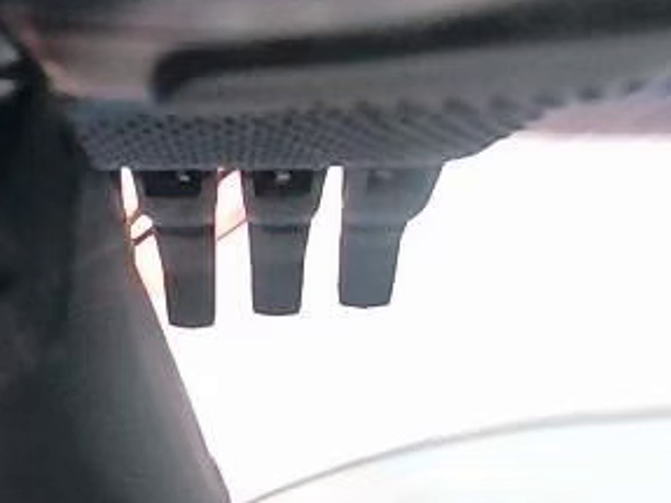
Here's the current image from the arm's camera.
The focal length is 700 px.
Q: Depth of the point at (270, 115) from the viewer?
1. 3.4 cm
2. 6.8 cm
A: 2
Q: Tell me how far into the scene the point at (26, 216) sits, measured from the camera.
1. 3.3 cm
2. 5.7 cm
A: 2
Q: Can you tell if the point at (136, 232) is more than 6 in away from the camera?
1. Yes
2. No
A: 2
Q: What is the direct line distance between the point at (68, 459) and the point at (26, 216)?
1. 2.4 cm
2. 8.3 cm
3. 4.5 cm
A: 1
